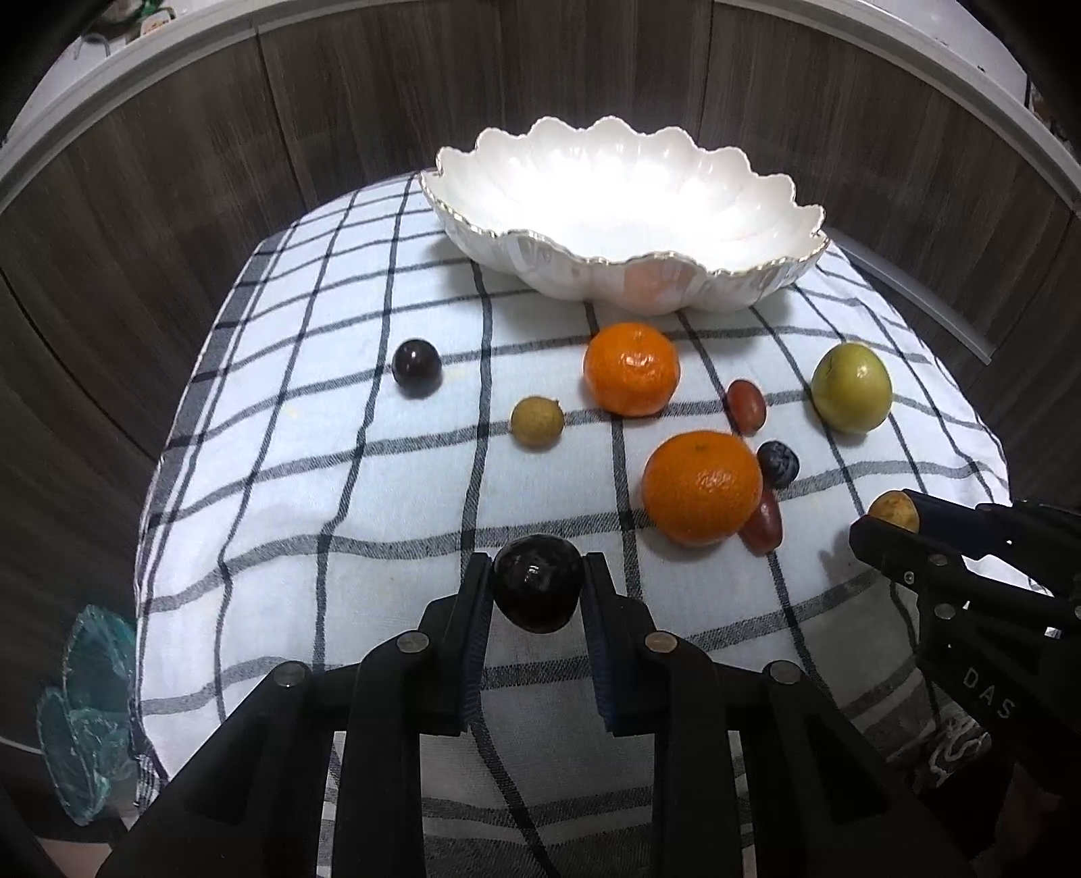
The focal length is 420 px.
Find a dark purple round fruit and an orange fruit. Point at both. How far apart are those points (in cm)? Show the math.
Dark purple round fruit: at (538, 574), depth: about 10.7 cm
Orange fruit: at (703, 479), depth: about 13.3 cm
Gap across the image: about 6.1 cm
Depth gap = 13.3 - 10.7 = 2.6 cm
Straight-line distance = sqrt(gap across the image^2 + depth gap^2) = sqrt(6.1^2 + 2.6^2) = 6.6 cm
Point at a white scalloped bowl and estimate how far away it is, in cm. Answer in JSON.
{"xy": [650, 223], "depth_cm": 28.8}
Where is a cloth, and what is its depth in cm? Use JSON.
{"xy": [313, 504], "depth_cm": 16.7}
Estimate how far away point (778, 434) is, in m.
0.18
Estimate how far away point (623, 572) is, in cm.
15.0
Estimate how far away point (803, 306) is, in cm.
23.8
